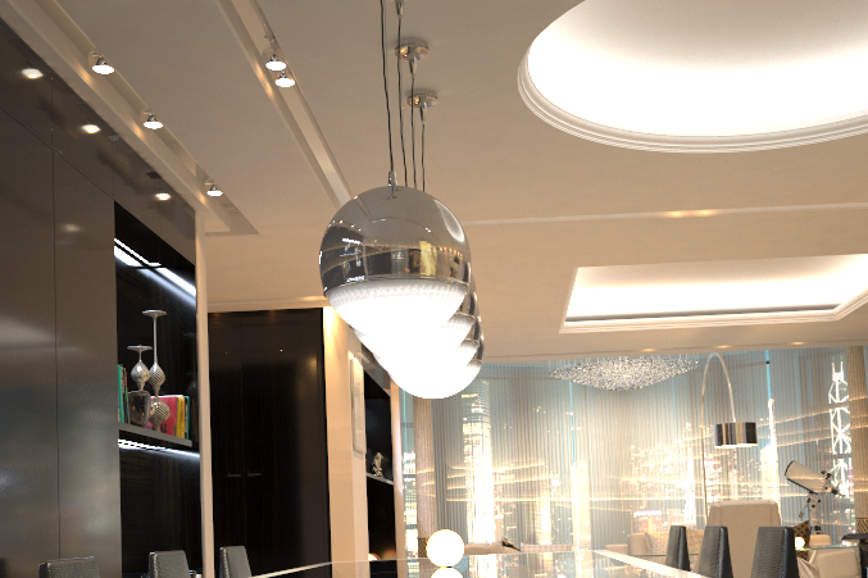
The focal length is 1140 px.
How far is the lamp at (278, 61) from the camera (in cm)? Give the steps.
Endpoints: (271, 40), (295, 85)
Actual size ≈ 19.9 cm
Size in the image = √((295 - 271)² + (85 - 40)²) = 51 px
Depth = focal length · actual size / size in the image = 1140 · 19.9 / 51 = 444.8 cm
